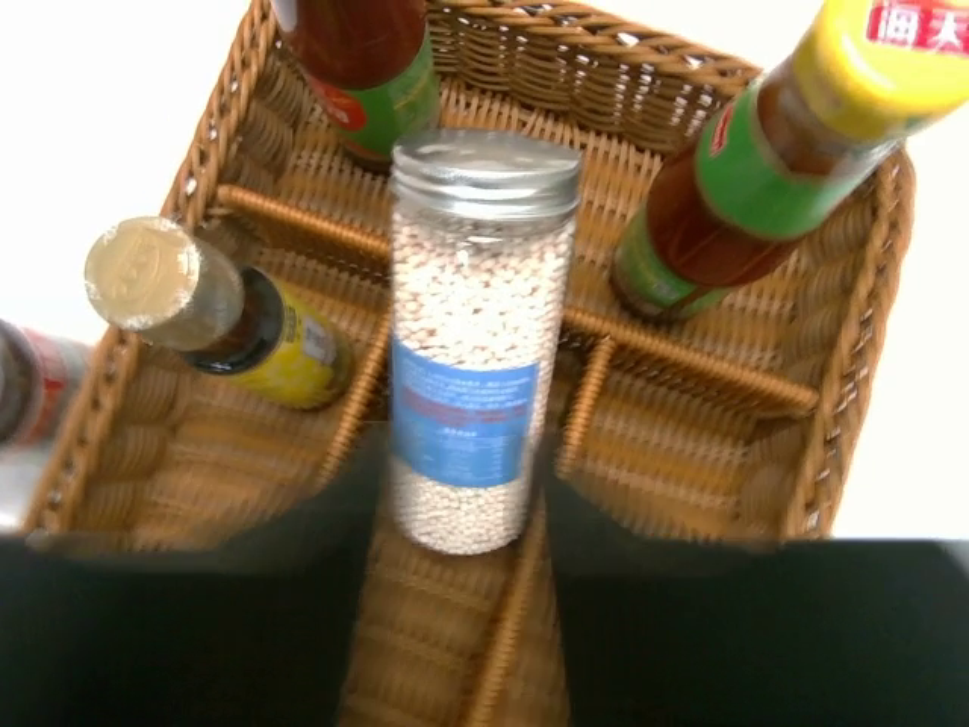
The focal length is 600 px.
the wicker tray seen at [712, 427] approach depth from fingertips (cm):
7.8
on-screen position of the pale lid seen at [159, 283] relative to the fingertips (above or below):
above
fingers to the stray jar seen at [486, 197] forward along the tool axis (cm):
3.8
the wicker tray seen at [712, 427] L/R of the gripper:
right
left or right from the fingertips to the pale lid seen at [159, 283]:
left
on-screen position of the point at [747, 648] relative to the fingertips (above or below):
below
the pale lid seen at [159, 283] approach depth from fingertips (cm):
2.0
